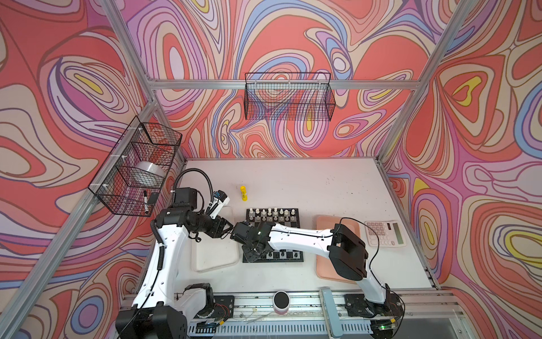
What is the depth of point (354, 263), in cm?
49.6
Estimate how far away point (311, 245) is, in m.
0.523
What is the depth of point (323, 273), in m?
0.833
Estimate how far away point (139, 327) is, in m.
0.408
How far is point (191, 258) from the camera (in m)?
0.827
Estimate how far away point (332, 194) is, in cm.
108.9
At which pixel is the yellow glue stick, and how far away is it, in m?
(243, 188), 0.985 m
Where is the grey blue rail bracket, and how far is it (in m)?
(330, 313), 0.690 m
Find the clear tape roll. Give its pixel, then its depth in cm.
(155, 168), 74.6 cm
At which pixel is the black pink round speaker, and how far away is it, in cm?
(281, 300), 71.8 cm
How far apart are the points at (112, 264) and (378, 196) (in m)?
1.191
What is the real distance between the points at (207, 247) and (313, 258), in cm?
45.6
